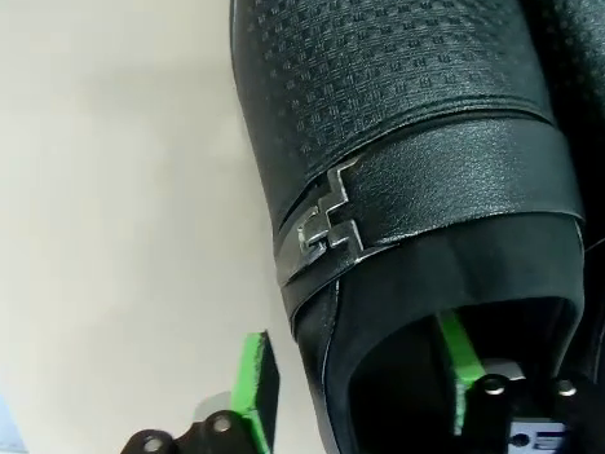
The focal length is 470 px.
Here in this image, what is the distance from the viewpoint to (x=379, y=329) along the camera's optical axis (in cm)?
10.0

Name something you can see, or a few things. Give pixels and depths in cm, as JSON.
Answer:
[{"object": "buckled shoe", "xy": [407, 78], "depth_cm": 10.2}]

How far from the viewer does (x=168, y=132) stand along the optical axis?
0.17 m

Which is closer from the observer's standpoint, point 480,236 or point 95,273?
point 480,236

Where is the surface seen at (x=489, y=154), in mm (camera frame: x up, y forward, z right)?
(15, 95, 40)

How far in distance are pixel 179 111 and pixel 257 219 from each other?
2.03 inches

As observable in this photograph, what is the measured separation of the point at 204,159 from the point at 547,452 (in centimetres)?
14.7

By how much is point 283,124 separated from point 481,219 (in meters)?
0.06

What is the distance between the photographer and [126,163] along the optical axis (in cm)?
17.0

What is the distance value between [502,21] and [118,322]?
0.18 meters

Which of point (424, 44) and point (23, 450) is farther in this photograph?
point (23, 450)

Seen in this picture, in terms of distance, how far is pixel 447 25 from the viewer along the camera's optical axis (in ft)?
0.34

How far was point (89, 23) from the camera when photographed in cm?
15.2

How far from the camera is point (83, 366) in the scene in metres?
0.20

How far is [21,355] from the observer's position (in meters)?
0.19

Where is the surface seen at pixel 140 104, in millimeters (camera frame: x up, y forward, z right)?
(46, 164, -60)

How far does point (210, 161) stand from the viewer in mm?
174

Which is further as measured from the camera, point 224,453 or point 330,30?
point 330,30
